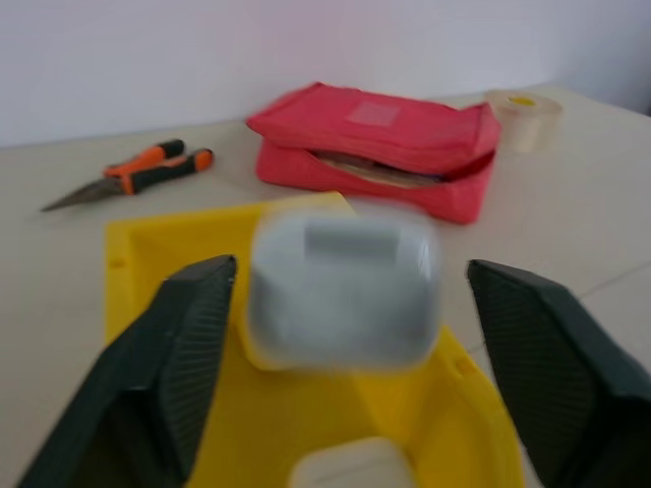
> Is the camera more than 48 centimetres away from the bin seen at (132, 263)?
no
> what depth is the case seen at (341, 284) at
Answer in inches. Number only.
3.7
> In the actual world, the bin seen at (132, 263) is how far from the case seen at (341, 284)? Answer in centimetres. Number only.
14.9
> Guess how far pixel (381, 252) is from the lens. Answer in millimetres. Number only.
92
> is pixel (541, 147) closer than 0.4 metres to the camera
no
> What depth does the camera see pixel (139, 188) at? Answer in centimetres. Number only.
39.2
